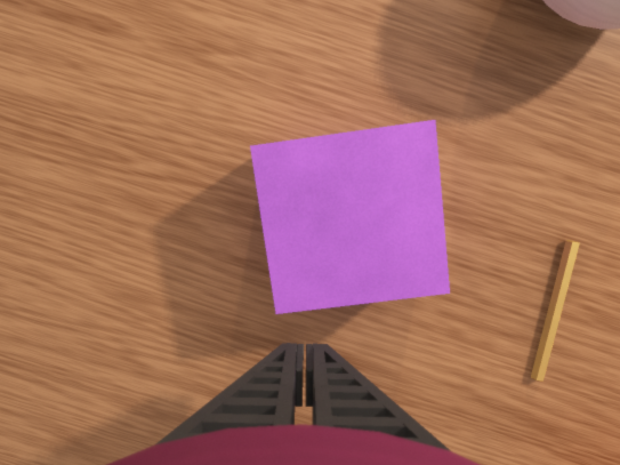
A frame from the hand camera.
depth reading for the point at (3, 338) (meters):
0.207
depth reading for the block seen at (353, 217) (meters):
0.152
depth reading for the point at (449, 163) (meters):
0.192
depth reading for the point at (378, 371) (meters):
0.206
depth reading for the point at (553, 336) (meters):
0.197
